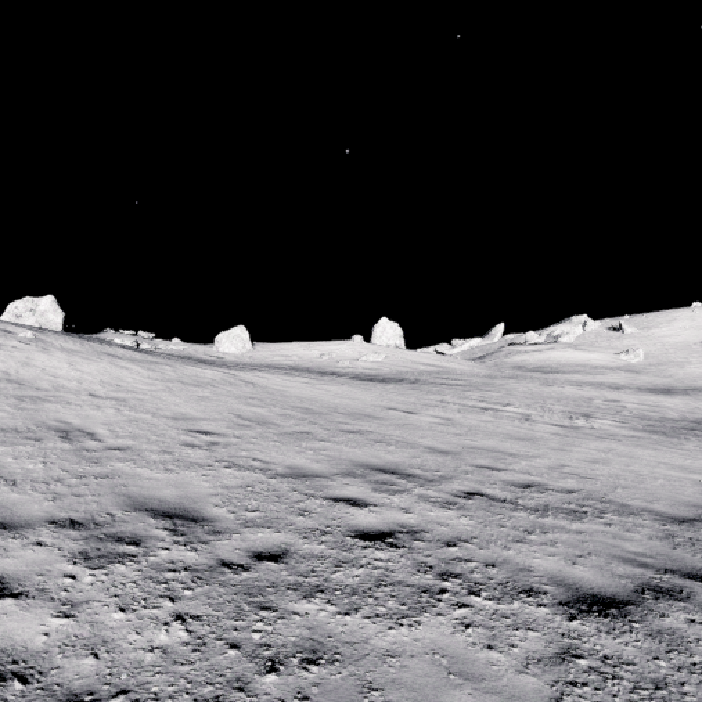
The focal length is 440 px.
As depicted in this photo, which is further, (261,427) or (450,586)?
(261,427)

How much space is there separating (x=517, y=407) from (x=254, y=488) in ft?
53.9

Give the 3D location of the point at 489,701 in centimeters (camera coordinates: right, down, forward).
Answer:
(84, 216, 278)

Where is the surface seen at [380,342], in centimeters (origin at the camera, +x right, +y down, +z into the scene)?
(278, -70, 4530)

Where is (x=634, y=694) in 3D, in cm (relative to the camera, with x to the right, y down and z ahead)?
(184, 226, 303)

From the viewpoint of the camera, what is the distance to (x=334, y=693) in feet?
8.74

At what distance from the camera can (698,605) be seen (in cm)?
443

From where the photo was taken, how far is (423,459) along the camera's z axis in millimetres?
9183

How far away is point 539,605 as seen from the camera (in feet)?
13.3

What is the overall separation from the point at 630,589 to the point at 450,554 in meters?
1.72

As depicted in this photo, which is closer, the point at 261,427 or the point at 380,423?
the point at 261,427

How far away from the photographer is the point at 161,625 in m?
3.06

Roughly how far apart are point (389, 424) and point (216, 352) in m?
26.4

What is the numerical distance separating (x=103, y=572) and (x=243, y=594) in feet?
3.95

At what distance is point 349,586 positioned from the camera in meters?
3.96

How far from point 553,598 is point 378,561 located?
1.61 m

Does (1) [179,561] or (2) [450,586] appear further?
(2) [450,586]

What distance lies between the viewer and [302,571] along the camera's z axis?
410 centimetres

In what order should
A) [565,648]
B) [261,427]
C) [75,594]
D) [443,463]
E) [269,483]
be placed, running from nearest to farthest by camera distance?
1. [75,594]
2. [565,648]
3. [269,483]
4. [443,463]
5. [261,427]

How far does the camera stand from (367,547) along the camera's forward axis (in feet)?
15.7

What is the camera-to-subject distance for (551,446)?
12572 mm

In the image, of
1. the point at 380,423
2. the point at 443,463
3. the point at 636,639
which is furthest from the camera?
the point at 380,423

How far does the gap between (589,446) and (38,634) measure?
13820 millimetres
